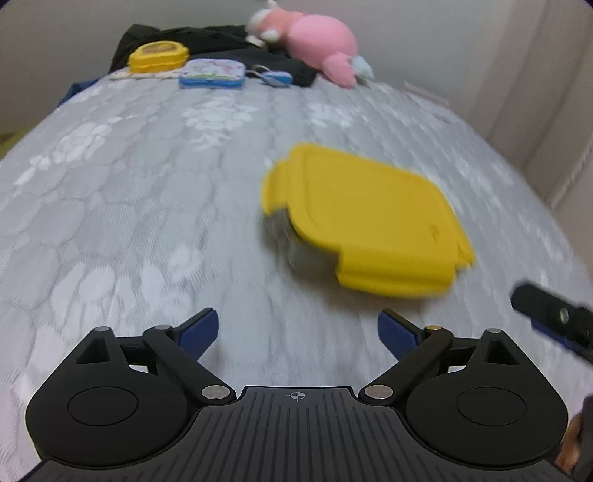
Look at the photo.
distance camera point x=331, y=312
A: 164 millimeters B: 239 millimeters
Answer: B
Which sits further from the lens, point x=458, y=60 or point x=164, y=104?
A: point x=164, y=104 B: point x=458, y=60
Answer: B
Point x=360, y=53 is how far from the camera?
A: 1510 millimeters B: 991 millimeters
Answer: B
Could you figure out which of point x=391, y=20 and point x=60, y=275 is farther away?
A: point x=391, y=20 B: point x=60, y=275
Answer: A
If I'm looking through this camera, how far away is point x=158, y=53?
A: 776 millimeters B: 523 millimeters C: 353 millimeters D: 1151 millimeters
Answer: B
